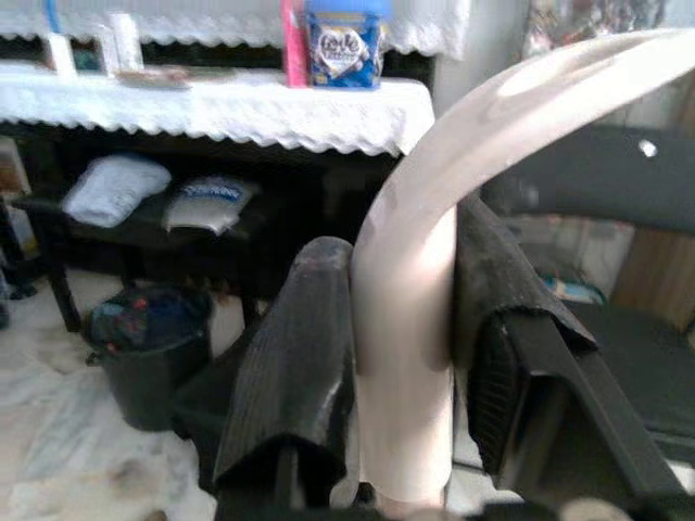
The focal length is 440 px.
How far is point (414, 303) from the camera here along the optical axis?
7.3 cm

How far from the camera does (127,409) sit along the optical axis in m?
1.011

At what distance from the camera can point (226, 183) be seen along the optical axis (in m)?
1.105

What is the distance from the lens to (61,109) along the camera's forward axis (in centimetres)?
108.8

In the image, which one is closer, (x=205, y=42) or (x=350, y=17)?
(x=350, y=17)

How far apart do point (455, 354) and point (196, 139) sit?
105.5 cm

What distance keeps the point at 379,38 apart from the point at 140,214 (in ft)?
2.219

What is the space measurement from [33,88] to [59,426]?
0.828 meters

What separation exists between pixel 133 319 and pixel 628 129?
1.071 meters

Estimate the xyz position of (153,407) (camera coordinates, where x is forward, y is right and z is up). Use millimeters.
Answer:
(986, -437, -351)

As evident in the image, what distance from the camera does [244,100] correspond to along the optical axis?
945 mm

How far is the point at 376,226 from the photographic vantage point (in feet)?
0.236

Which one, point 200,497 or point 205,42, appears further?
point 205,42

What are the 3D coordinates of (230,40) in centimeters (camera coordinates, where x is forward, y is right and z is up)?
(118.0, -31.4, 56.7)

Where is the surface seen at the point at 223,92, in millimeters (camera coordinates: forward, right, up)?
(953, -270, 345)

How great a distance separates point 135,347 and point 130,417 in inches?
8.49

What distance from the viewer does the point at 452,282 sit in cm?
7.7

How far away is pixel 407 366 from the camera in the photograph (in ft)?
0.262

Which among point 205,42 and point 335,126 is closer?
point 335,126

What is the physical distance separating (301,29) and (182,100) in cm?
30.5

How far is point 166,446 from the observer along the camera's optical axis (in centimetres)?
100.4
